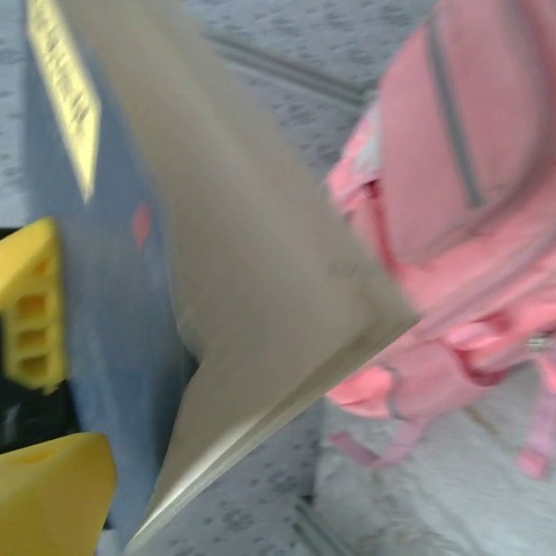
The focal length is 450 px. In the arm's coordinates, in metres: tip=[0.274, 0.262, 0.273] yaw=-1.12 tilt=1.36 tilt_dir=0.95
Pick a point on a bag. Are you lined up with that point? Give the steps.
Bag: at (509, 176)
Where the gripper would land, going straight down: right of the image
Offset right in the image ~ -0.043 m
Offset up in the image ~ 0.180 m
Image right, in the arm's axes = (cos(yaw), sin(yaw)) = (cos(-1.12), sin(-1.12)) = (0.436, -0.900)
Image up, in the arm's axes = (-sin(yaw), cos(yaw)) = (0.900, 0.436)
Move = offset right * image right + offset up * image up = -0.043 * (0.436, -0.900) + 0.180 * (0.900, 0.436) = (0.143, 0.117) m
Goal = tip + move = (0.274, 0.262) + (0.143, 0.117) = (0.417, 0.379) m
Distance to move = sqrt(0.143**2 + 0.117**2) = 0.185 m
Lined up (within 0.02 m)? 0.185 >= 0.02, so no
